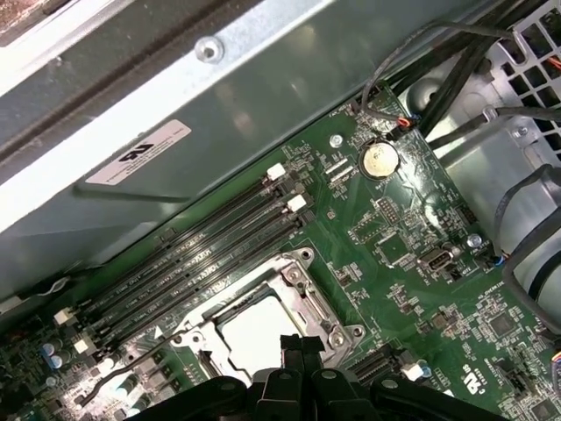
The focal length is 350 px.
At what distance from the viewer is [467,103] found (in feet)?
0.720

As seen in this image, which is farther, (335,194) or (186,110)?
(335,194)

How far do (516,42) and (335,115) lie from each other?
103 millimetres

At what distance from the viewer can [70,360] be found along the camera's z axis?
21.4 centimetres

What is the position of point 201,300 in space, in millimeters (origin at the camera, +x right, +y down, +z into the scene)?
(-48, 52, 210)

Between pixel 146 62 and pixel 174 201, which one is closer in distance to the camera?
pixel 146 62

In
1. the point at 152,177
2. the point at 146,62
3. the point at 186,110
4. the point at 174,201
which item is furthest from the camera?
the point at 174,201

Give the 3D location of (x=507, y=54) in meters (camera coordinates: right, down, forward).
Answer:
(0.129, -0.091, 0.195)

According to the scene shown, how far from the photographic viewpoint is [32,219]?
0.096 m

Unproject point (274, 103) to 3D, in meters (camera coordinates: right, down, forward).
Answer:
(-0.002, -0.043, 0.135)

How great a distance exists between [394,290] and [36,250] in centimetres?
18.0

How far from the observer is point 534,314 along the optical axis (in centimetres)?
20.3

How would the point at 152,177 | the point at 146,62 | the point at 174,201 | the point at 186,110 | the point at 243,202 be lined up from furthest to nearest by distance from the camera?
the point at 243,202 > the point at 174,201 > the point at 152,177 > the point at 186,110 > the point at 146,62

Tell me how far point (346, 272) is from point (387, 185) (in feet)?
0.186

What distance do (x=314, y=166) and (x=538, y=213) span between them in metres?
0.146

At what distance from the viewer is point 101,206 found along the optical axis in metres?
0.121

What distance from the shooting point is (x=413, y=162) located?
8.04 inches

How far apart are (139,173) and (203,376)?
0.150m

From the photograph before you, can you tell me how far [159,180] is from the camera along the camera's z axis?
0.133 meters

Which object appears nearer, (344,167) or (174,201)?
(174,201)

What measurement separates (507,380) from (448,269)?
0.257 ft

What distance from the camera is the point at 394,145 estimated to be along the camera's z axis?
20.4 cm

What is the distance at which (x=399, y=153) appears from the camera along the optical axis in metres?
0.204
